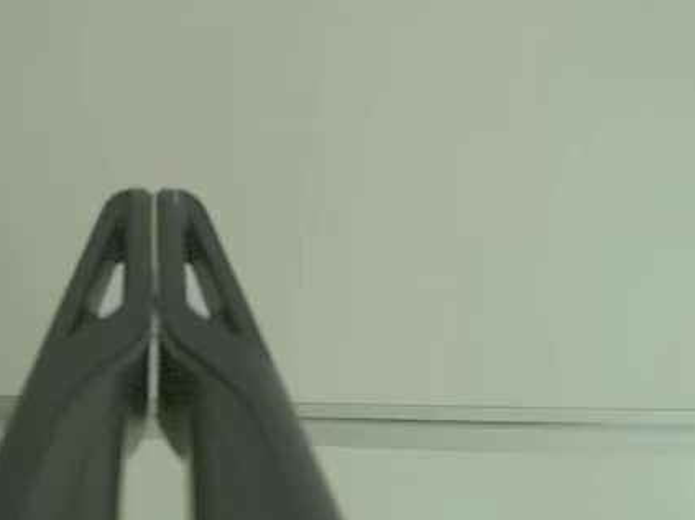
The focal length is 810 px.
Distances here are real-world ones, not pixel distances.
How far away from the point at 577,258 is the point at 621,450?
31.6cm

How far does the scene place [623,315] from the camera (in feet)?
2.878

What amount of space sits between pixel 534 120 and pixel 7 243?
0.479 m

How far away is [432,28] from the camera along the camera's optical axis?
62.6cm

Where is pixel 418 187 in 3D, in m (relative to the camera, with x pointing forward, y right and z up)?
(0.735, 0.060, 0.065)

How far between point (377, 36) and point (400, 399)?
45.4 cm

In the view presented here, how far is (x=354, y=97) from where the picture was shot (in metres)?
0.662

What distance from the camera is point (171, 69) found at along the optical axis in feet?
2.027

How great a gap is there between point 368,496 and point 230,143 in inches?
22.01

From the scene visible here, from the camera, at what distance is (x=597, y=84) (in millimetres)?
684

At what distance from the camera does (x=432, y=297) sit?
835 mm

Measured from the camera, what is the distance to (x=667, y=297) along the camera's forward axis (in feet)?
2.841

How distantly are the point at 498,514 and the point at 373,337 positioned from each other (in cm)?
36.5

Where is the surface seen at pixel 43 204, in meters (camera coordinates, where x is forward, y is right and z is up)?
(0.696, -0.271, 0.049)

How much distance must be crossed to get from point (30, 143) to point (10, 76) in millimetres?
69

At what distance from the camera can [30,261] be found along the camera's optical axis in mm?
742

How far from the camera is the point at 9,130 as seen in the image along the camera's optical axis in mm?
635

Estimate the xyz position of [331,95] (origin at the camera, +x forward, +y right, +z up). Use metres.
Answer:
(0.657, -0.011, 0.134)
